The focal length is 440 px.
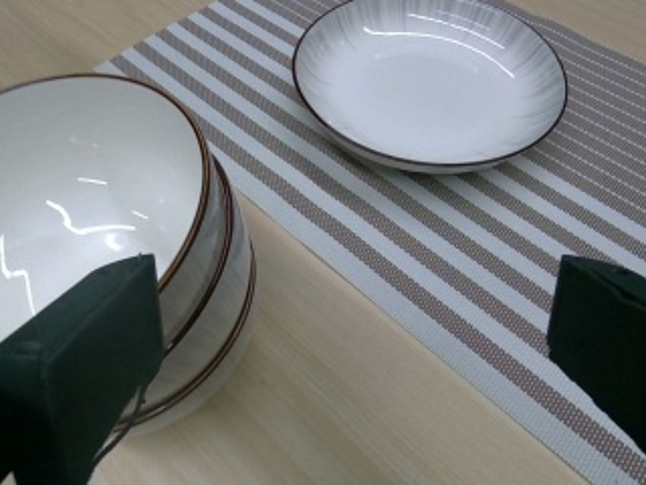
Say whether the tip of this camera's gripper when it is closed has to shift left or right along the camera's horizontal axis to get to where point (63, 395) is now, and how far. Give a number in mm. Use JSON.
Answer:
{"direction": "left", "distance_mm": 42}

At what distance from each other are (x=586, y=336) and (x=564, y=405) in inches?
6.31

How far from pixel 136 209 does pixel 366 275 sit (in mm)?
129

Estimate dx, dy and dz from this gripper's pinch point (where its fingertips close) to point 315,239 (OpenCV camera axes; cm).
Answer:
(-1.1, -0.8, 14.9)

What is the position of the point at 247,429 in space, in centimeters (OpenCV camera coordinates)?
(-3.6, 8.9, 20.8)

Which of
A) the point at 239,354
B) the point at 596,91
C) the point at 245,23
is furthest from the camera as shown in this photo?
the point at 245,23

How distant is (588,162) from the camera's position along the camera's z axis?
294 millimetres

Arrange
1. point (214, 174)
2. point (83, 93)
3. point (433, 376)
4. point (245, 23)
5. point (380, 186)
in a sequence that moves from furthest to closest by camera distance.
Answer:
point (245, 23) > point (380, 186) > point (433, 376) > point (83, 93) > point (214, 174)

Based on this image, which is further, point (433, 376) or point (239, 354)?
point (433, 376)

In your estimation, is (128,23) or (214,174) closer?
(214,174)

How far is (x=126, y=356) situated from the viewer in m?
0.073

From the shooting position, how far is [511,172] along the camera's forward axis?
289 millimetres

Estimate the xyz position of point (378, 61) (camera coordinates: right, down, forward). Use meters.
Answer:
(0.042, -0.138, 0.336)

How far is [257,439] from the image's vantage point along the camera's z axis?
0.206 meters

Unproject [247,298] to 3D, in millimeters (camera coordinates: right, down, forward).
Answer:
(-29, 22, 170)

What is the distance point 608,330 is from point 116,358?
0.084 meters

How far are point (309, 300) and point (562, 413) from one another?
0.136 m

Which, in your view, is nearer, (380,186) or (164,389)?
(164,389)

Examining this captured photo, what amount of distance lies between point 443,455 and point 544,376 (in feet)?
0.217

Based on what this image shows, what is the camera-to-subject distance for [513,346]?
22.9 centimetres

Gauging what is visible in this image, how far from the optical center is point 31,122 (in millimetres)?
160

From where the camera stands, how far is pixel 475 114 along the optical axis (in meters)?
0.307

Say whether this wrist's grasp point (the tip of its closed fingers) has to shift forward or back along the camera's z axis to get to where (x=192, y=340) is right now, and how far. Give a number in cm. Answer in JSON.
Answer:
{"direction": "forward", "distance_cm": 2.6}

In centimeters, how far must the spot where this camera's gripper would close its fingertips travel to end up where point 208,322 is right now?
5.6

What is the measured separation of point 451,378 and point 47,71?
37.0cm

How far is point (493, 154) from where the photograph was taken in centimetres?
27.8

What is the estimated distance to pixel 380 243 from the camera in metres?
0.261
